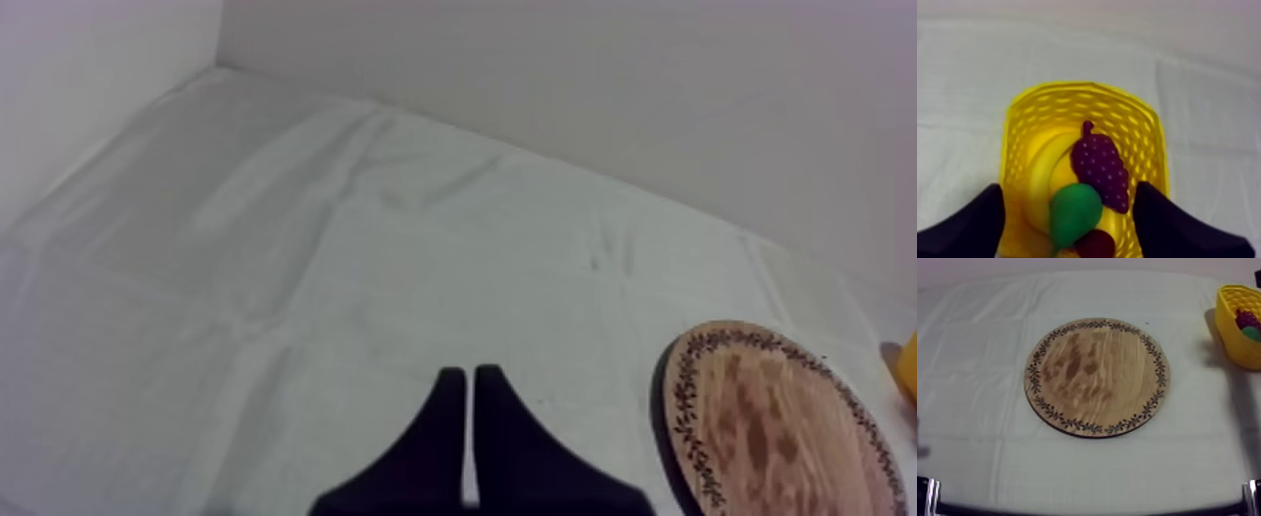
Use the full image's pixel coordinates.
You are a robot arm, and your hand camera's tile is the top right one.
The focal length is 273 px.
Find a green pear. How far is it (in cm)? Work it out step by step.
Location: (1075, 211)
Opposite edges: (1076, 183), (1076, 240)
Span in the image = 240 - 183 = 57 px
True span ≈ 6.7 cm
Depth = focal length × true span / span in the image = 273 × 6.7 / 57 = 32.1 cm
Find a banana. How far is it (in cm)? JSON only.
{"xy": [1039, 175], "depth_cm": 34.8}
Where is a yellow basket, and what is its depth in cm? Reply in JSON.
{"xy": [1047, 94], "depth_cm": 30.1}
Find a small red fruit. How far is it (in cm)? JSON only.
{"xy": [1094, 244], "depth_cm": 29.8}
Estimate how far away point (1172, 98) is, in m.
0.475
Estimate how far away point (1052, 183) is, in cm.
35.8
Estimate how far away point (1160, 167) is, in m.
0.305
